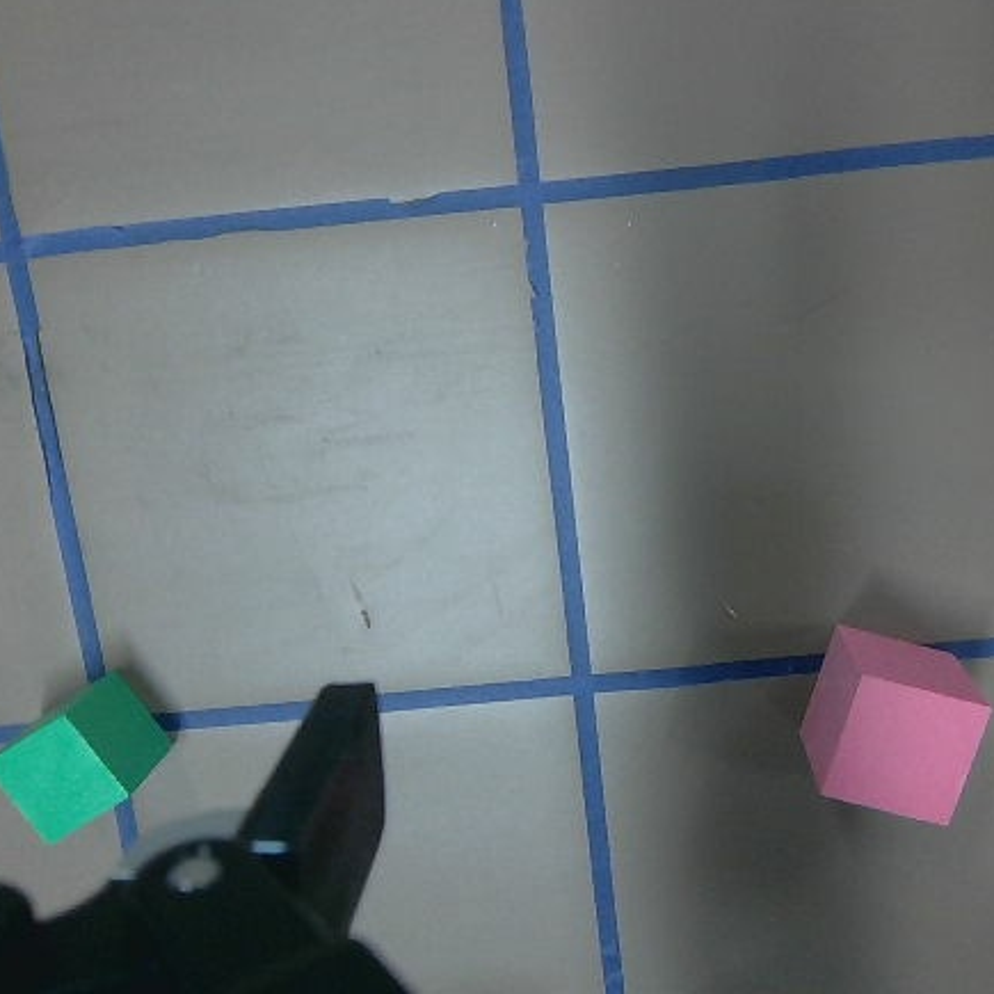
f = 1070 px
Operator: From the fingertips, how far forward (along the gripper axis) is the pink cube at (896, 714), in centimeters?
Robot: 27.7 cm
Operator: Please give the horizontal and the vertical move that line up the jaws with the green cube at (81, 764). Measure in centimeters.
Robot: left: 26.0 cm and down: 16.7 cm
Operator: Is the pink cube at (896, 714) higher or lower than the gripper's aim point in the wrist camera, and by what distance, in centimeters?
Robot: down: 13.7 cm
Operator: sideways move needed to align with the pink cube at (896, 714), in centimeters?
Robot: right: 9.9 cm
